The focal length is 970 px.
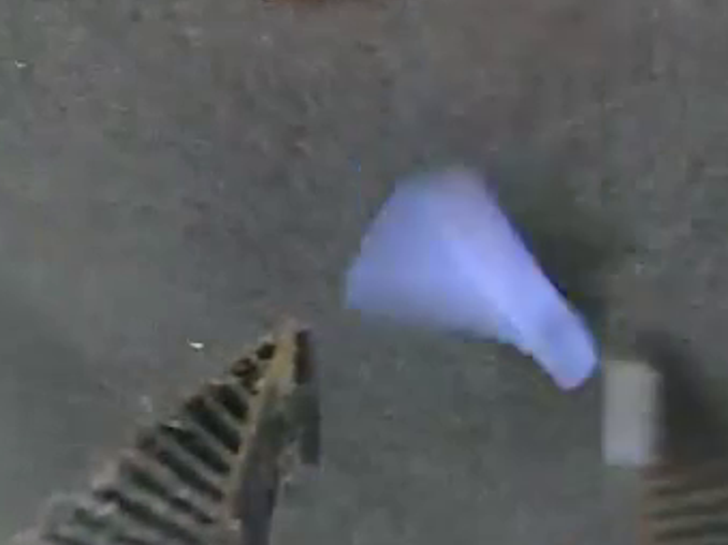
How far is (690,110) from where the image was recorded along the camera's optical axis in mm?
151

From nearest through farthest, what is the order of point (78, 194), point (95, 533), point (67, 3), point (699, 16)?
point (95, 533), point (699, 16), point (67, 3), point (78, 194)

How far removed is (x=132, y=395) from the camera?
21.3 centimetres

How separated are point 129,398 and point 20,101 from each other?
0.226 ft

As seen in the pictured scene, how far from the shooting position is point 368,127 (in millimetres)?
166

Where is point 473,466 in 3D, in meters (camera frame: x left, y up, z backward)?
(-0.022, -0.040, -0.201)

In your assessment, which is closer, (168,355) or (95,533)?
(95,533)

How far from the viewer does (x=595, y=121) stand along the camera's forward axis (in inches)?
6.11

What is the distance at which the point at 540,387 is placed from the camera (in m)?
0.186

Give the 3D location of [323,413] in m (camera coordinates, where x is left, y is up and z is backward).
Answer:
(0.008, -0.029, -0.203)

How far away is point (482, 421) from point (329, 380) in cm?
3.1

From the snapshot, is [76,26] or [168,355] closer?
[76,26]

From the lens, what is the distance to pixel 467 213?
0.544 feet

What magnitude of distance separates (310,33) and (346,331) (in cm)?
6.0

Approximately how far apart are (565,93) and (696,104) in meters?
0.020

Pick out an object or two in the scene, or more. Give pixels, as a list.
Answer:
- blue-violet triangle (460,280)

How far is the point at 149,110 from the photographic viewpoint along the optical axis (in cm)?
17.4

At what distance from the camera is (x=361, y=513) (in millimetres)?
215
